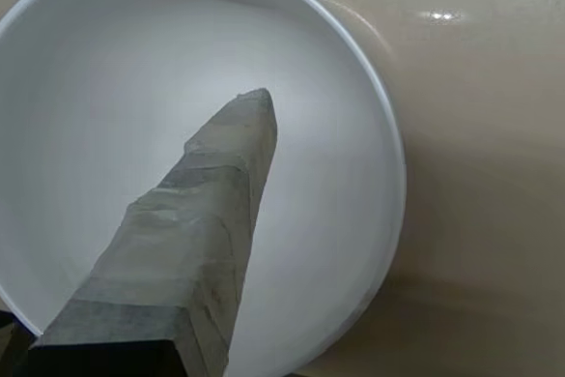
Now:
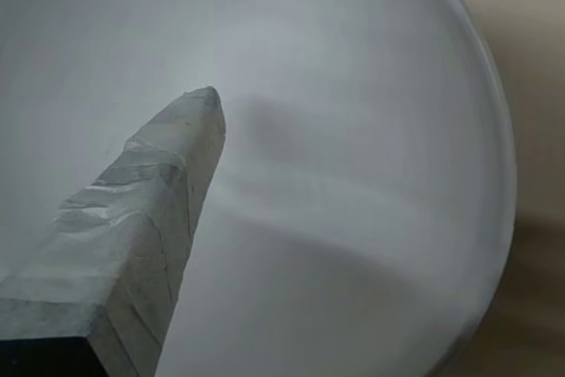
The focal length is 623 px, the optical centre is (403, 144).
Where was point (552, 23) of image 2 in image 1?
[440, 72]
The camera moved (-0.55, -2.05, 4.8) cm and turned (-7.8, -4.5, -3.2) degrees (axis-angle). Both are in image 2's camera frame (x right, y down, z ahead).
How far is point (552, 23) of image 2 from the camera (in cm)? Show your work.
In image 1: (440, 72)
Lens distortion: small
Without the rotation = (440, 72) rotated by (7.8, 4.5, 3.2) degrees = (498, -13)
Shift in x = 498 − 552 = -54 px
Pixels from centre = 498 − 403 = 95 px
Depth = (focal length × move right − pixels from centre × move ahead) ÷ shift = (623 × (-0.55) − 95 × 4.8) ÷ (-54) = (-342.65 − 456) ÷ (-54) = -798.65 ÷ (-54) = 14.8 cm
